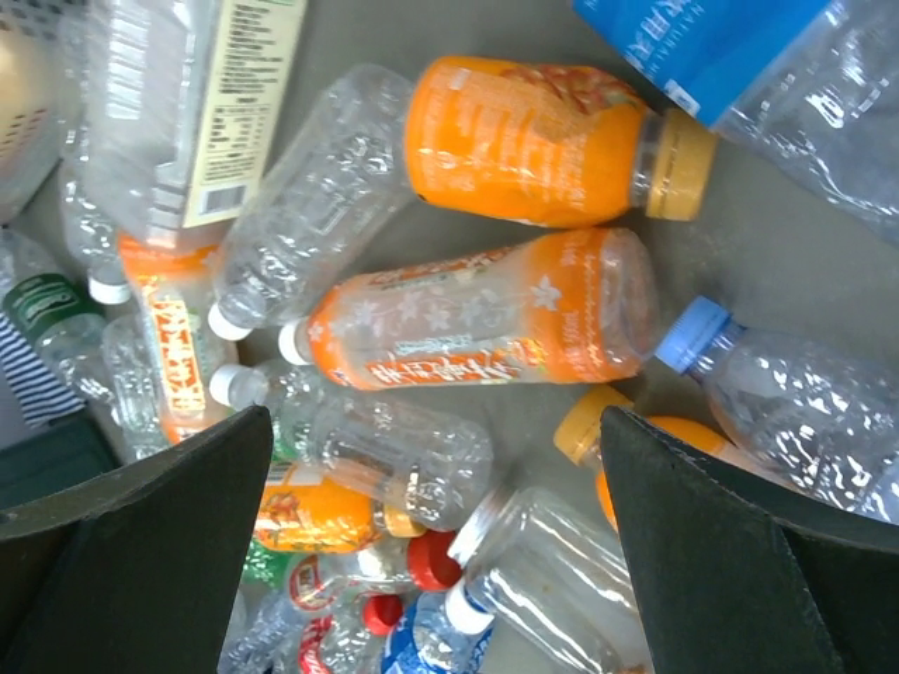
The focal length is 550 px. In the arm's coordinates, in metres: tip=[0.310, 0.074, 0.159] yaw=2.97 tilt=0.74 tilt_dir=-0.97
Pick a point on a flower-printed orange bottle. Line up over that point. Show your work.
Flower-printed orange bottle: at (556, 309)
Going straight down, the gripper lands at: (553, 327)
Gap right in the picture ~ 0.001 m
Gap up in the picture ~ 0.007 m
Picture right, in the arm's axes = (cos(yaw), sin(yaw)) = (cos(2.97), sin(2.97)) = (-0.985, 0.171)
Picture up, in the arm's axes = (-sin(yaw), cos(yaw)) = (-0.171, -0.985)
Move = gap right * picture right + gap up * picture up = 0.001 * (-0.985, 0.171) + 0.007 * (-0.171, -0.985) = (-0.002, -0.007) m
Goal = tip + move = (0.310, 0.074) + (-0.002, -0.007) = (0.308, 0.067) m
Length of the move = sqrt((-0.002)**2 + (-0.007)**2) = 0.007 m
Lined up before the move (within 0.02 m)? 0.007 < 0.02, so yes
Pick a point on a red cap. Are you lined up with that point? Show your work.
Red cap: at (436, 572)
Going straight down, the gripper lands at: (553, 327)
Gap right in the picture ~ -0.075 m
Gap up in the picture ~ -0.190 m
Picture right, in the arm's axes = (cos(yaw), sin(yaw)) = (cos(2.97), sin(2.97)) = (-0.985, 0.171)
Picture up, in the arm's axes = (-sin(yaw), cos(yaw)) = (-0.171, -0.985)
Move = gap right * picture right + gap up * picture up = -0.075 * (-0.985, 0.171) + (-0.190) * (-0.171, -0.985) = (0.106, 0.174) m
Goal = tip + move = (0.310, 0.074) + (0.106, 0.174) = (0.416, 0.248) m
Length of the move = sqrt(0.106**2 + 0.174**2) = 0.204 m
Lined up (within 0.02 m)? 0.204 >= 0.02, so no
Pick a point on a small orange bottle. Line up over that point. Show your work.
Small orange bottle: at (311, 513)
Going straight down, the gripper lands at: (553, 327)
Gap right in the picture ~ -0.155 m
Gap up in the picture ~ -0.161 m
Picture right, in the arm's axes = (cos(yaw), sin(yaw)) = (cos(2.97), sin(2.97)) = (-0.985, 0.171)
Picture up, in the arm's axes = (-sin(yaw), cos(yaw)) = (-0.171, -0.985)
Move = gap right * picture right + gap up * picture up = -0.155 * (-0.985, 0.171) + (-0.161) * (-0.171, -0.985) = (0.180, 0.132) m
Goal = tip + move = (0.310, 0.074) + (0.180, 0.132) = (0.490, 0.206) m
Length of the move = sqrt(0.180**2 + 0.132**2) = 0.223 m
Lined up before the move (within 0.02 m)? 0.223 >= 0.02, so no
